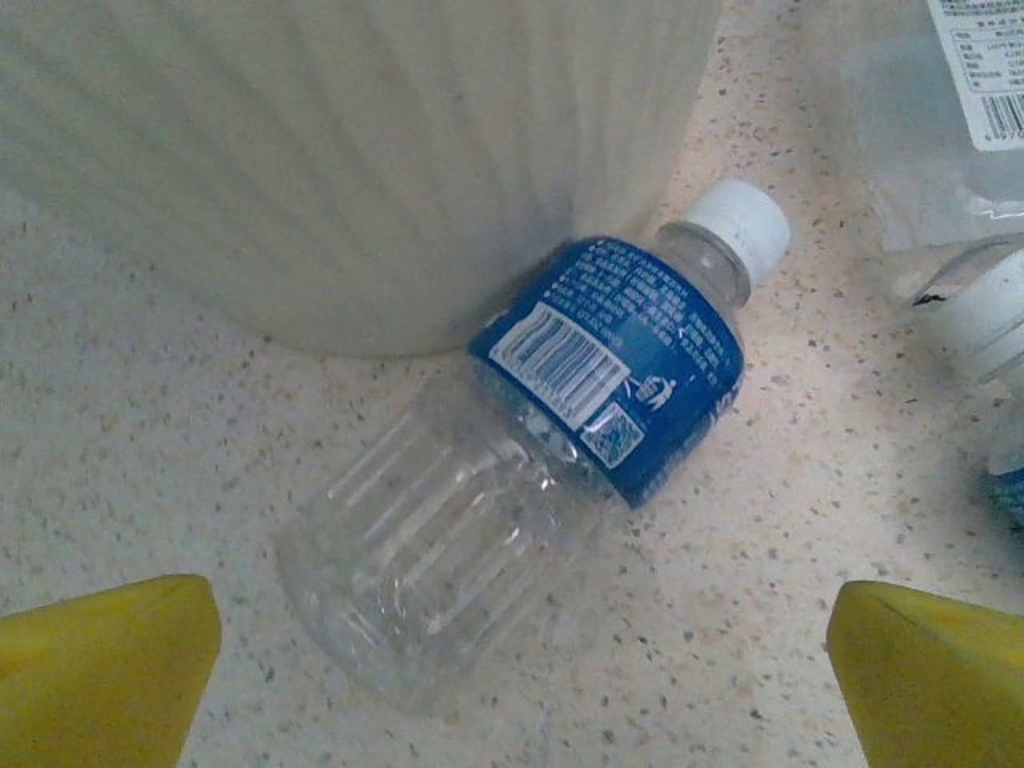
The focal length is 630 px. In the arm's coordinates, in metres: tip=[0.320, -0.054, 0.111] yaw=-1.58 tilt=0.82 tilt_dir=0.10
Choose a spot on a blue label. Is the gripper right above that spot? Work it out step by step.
Blue label: pixel (616, 360)
Going straight down, the gripper lands at: (561, 609)
Gap right in the picture ≈ 0.018 m
Gap up in the picture ≈ 0.054 m
Picture right, in the arm's axes = (cos(yaw), sin(yaw)) = (cos(-1.58), sin(-1.58)) = (-0.009, -1.000)
Picture up, in the arm's axes = (-sin(yaw), cos(yaw)) = (1.000, -0.009)
Move = gap right * picture right + gap up * picture up = 0.018 * (-0.009, -1.000) + 0.054 * (1.000, -0.009) = (0.054, -0.018) m
Goal = tip + move = (0.320, -0.054) + (0.054, -0.018) = (0.374, -0.072) m
Distance to move = sqrt(0.054^2 + (-0.018)^2) = 0.057 m
Lined up (within 0.02 m)? 0.057 >= 0.02, so no
